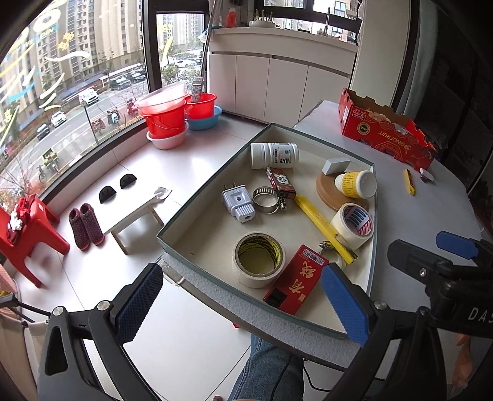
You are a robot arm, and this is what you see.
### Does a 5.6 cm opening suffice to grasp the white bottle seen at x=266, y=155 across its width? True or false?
true

